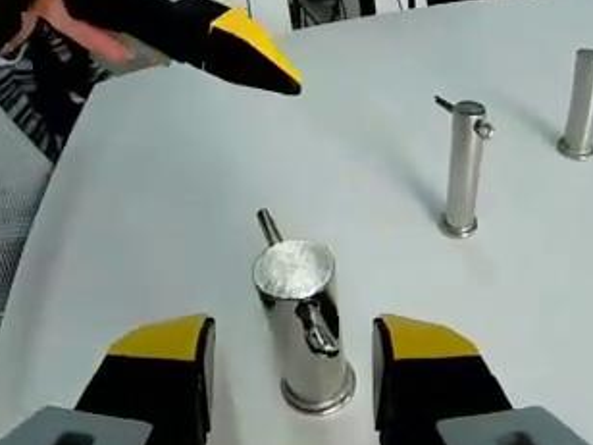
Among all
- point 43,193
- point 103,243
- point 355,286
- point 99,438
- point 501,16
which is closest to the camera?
point 99,438

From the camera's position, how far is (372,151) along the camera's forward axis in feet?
0.806

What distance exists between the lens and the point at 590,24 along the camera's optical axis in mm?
402

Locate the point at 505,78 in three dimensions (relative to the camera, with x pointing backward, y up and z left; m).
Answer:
(-0.304, 0.116, -0.184)

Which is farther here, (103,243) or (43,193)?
(43,193)

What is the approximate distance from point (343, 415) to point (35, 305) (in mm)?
157

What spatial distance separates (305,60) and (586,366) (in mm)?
370

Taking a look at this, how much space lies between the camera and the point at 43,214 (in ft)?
0.789

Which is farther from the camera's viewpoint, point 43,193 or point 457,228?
point 43,193

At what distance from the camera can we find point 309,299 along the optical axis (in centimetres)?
8.9

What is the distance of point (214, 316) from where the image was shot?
0.546ft

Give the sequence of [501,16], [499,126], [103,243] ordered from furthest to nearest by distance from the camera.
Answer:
[501,16] → [499,126] → [103,243]

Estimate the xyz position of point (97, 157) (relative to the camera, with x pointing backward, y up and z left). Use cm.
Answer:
(-29.3, 4.7, 15.8)

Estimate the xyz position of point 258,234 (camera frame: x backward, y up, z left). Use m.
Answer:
(-0.204, -0.006, 0.019)

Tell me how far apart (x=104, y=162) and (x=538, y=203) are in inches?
11.47

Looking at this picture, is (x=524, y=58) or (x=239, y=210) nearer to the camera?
(x=239, y=210)

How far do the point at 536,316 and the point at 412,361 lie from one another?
0.085m

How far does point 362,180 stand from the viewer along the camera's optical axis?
22.5cm

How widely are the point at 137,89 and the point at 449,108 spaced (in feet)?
1.179

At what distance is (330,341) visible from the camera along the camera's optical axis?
0.319ft

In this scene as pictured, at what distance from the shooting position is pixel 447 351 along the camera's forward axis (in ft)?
0.287

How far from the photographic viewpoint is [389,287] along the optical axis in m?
0.166

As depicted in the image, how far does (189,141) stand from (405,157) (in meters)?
0.156
